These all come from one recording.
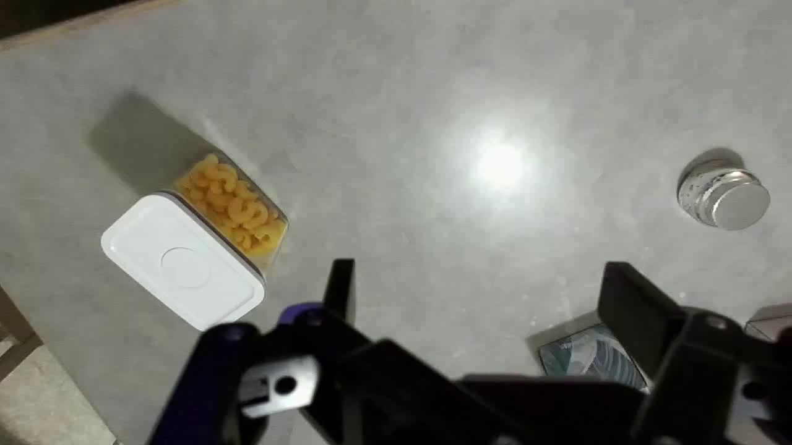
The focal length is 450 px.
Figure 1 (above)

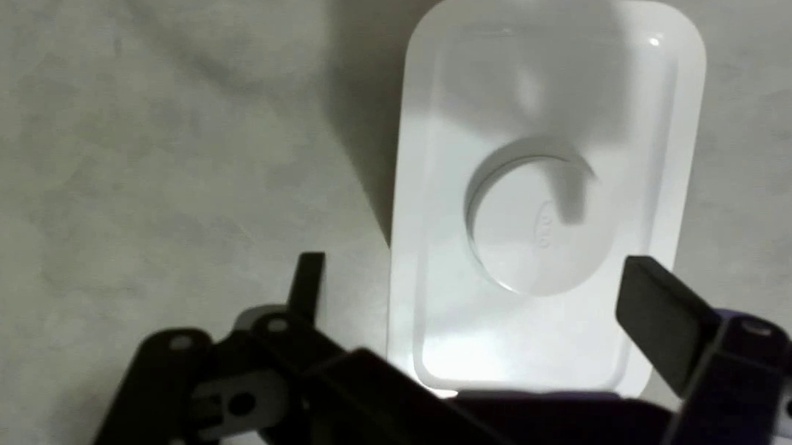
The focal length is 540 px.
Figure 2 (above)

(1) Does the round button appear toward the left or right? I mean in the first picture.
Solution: Left
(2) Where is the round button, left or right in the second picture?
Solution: Right
